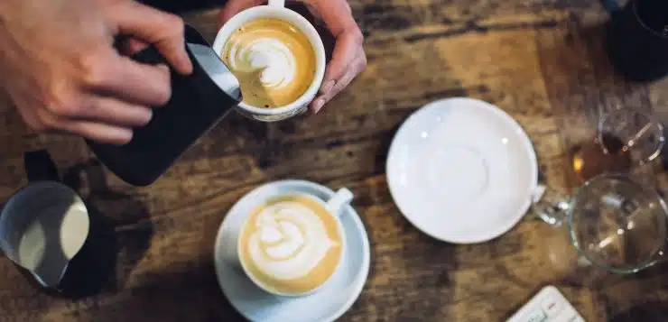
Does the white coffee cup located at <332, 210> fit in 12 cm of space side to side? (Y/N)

Y

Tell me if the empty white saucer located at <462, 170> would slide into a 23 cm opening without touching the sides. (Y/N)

Y

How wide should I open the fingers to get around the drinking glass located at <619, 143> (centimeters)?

roughly 6 cm

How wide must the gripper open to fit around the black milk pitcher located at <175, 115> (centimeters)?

roughly 8 cm

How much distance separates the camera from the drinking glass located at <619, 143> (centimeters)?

roughly 101 cm

